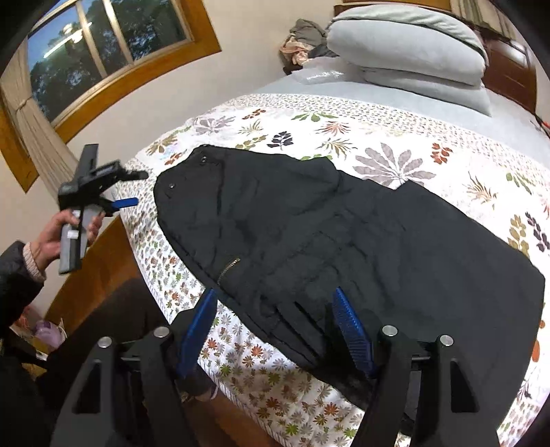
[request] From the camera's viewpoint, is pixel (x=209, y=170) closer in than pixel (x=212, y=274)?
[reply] Nope
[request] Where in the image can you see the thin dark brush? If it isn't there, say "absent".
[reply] absent
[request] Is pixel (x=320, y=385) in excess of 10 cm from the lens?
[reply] Yep
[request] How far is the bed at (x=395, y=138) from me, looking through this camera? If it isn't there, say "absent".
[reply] 40.5 cm
